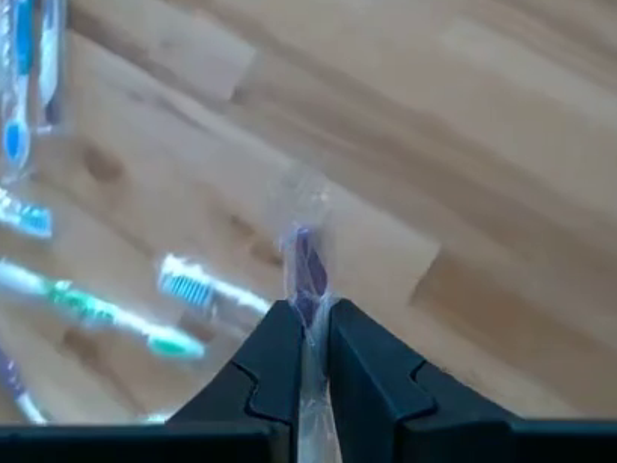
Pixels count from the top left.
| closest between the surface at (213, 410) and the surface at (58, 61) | the surface at (213, 410) |
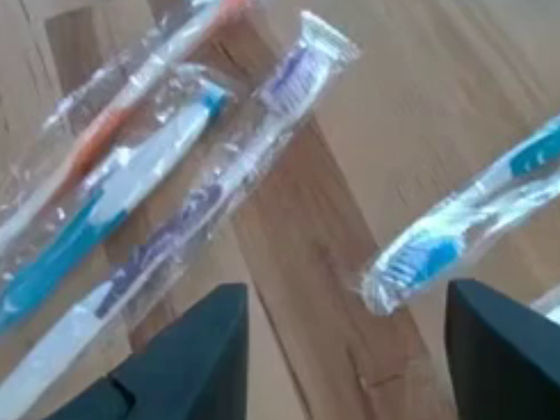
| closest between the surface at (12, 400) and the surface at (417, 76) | the surface at (12, 400) |
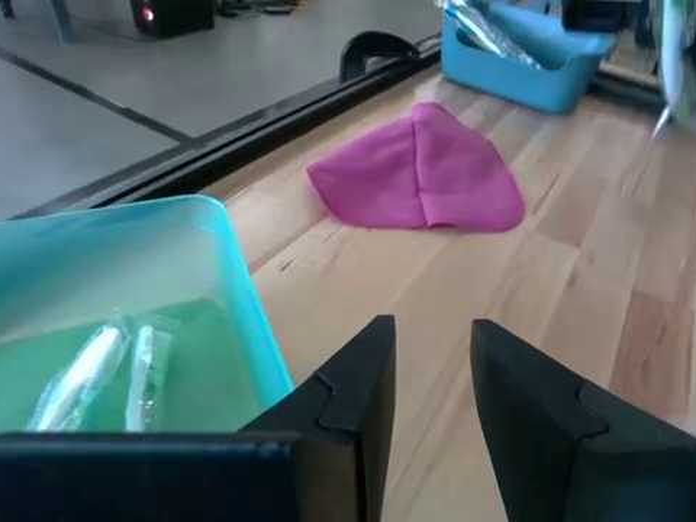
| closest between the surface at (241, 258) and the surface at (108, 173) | the surface at (241, 258) |
